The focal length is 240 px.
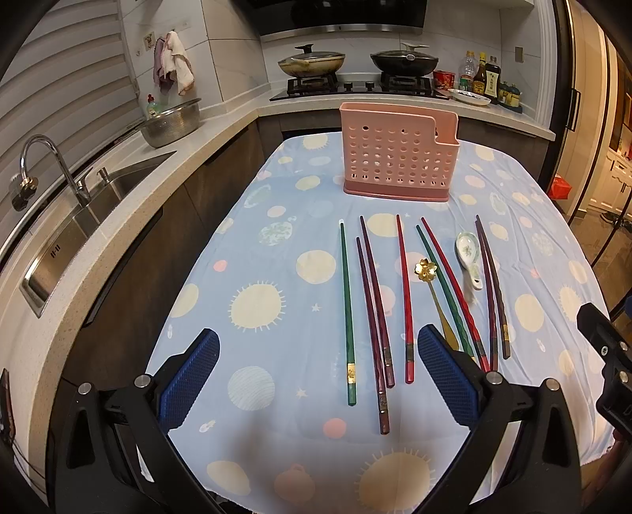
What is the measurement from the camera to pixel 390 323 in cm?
23.8

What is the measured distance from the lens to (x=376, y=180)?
0.373 metres

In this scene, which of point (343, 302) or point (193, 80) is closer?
point (343, 302)

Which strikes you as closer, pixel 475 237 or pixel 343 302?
pixel 343 302

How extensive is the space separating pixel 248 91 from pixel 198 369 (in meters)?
1.281

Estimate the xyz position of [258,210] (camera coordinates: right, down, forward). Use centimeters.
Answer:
(-9.7, -7.8, 39.7)

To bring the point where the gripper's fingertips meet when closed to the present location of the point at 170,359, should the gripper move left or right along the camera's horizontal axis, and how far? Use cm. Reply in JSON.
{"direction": "left", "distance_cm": 5.7}

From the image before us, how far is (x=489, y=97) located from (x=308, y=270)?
1296 millimetres

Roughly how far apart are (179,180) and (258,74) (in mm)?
1025

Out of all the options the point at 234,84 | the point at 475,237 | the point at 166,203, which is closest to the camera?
the point at 475,237

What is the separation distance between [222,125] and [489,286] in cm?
84.2

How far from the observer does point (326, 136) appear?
559 millimetres

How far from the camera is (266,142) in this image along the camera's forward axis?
0.938m

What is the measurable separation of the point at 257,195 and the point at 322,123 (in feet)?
1.953

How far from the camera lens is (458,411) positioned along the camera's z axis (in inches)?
2.52

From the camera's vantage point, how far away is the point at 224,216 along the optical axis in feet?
2.371

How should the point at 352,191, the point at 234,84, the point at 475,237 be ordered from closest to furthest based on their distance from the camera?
the point at 475,237
the point at 352,191
the point at 234,84

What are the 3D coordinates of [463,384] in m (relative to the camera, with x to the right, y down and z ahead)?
(0.052, 0.045, 0.065)

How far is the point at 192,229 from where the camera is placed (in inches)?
22.42

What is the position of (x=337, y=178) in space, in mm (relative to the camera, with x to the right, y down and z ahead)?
(39, -146, 440)

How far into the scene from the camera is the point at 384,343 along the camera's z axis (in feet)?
0.721

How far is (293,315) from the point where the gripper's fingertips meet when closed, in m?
0.133

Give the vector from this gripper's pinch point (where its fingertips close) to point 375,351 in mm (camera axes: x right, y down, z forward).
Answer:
(57, 56, 86)

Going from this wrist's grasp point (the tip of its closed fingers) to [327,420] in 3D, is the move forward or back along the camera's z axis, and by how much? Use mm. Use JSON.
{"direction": "forward", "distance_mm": 47}

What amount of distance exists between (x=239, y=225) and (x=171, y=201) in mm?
245

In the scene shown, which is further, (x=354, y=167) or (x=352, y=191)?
(x=352, y=191)

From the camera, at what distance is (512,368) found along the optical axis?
17.4 cm
